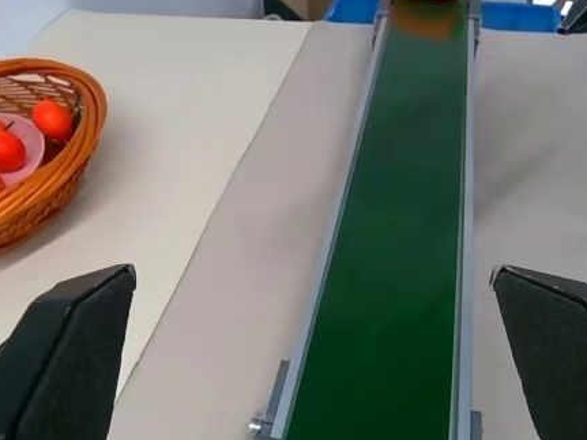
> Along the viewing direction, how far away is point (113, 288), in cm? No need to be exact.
Close to 9 centimetres.
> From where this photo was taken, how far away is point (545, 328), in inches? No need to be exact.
Roughly 3 inches.
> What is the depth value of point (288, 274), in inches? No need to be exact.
Around 16 inches.
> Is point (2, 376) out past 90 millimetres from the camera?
no
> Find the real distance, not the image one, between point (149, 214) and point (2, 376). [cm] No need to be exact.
I get 42 centimetres.
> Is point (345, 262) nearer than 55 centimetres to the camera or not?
yes
